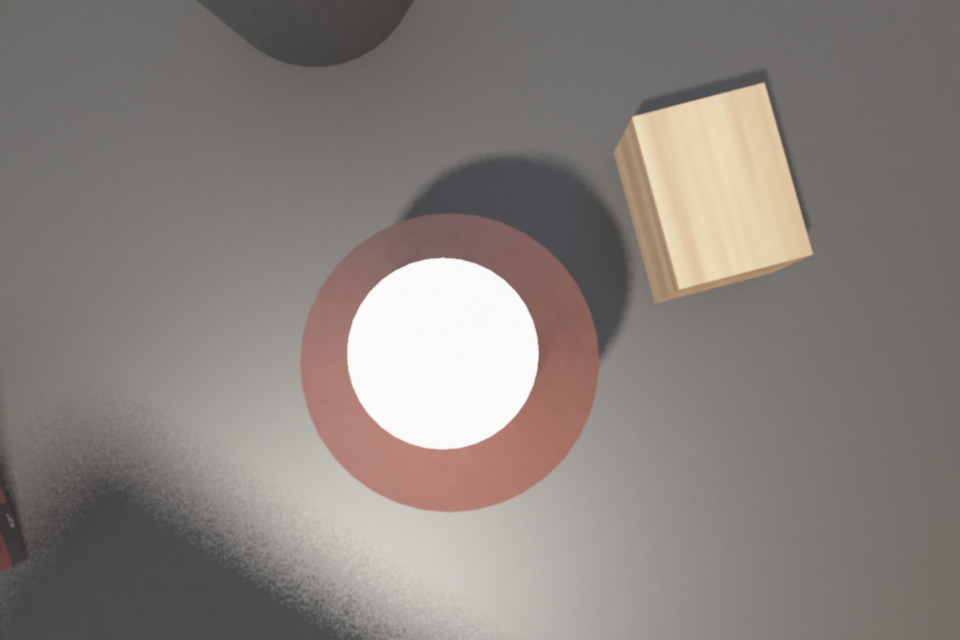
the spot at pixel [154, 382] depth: 12.9 inches
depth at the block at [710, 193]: 11.4 inches
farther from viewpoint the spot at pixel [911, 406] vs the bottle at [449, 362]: the spot at pixel [911, 406]
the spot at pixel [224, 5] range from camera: 10.3 inches
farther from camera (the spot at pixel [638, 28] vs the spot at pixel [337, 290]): the spot at pixel [638, 28]
